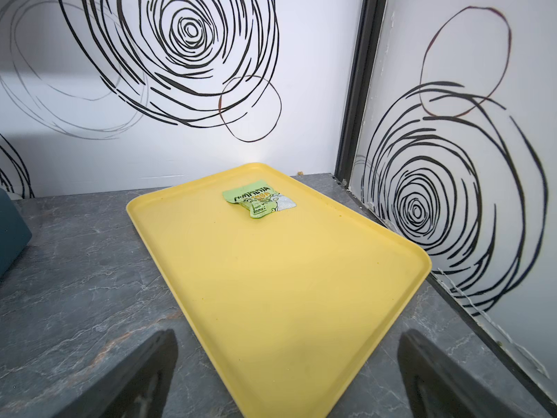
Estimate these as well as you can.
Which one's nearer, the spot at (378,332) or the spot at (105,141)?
Of the spot at (105,141) and the spot at (378,332), the one nearer the lens is the spot at (378,332).
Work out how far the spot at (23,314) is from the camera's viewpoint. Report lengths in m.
The scene depth at the spot at (23,314) is 0.239 meters.
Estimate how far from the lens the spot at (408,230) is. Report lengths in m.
The distance from the camera to the spot at (408,230) is 0.388 meters.
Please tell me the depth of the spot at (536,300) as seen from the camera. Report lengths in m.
In this image, the depth of the spot at (536,300) is roughly 0.224 meters.
